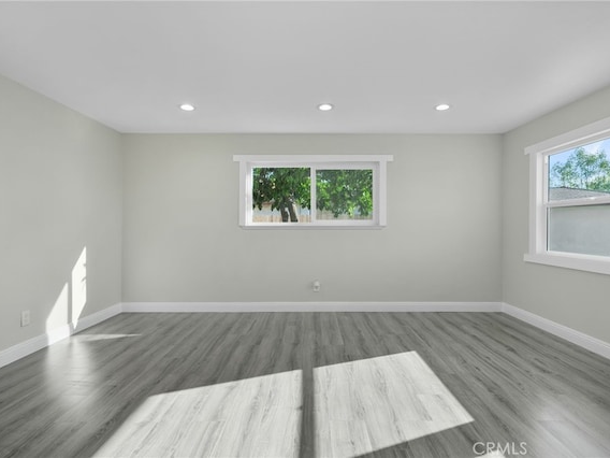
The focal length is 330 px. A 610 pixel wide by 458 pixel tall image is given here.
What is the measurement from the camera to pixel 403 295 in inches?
175

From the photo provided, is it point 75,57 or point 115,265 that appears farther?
point 115,265

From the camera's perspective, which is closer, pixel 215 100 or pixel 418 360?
pixel 418 360

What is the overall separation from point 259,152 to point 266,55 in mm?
2122

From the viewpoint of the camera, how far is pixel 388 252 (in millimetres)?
4451

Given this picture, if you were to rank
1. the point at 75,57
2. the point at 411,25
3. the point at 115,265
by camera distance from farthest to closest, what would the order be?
the point at 115,265 > the point at 75,57 > the point at 411,25

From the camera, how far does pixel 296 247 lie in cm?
448

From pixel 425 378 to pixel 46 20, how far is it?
136 inches

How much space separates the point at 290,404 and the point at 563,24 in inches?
114

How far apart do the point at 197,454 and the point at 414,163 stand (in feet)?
13.1

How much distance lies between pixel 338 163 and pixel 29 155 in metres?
3.34

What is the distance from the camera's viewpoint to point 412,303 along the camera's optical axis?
14.5 feet

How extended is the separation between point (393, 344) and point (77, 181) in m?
3.76

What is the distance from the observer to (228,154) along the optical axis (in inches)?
176

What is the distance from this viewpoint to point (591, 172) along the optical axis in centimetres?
318

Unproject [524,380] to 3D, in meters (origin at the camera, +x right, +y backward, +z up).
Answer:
(1.63, -2.41, -1.12)

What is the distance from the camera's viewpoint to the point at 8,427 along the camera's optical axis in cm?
189

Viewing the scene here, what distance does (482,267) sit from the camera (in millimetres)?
4425

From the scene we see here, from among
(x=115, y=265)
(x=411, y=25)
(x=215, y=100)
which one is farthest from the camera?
(x=115, y=265)

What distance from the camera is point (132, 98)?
10.6 ft

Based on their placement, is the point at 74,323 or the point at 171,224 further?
the point at 171,224

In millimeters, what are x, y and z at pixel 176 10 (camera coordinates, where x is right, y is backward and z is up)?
(-736, -1914, 1257)

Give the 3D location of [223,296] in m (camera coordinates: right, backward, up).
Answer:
(-1.09, -4.48, -0.91)
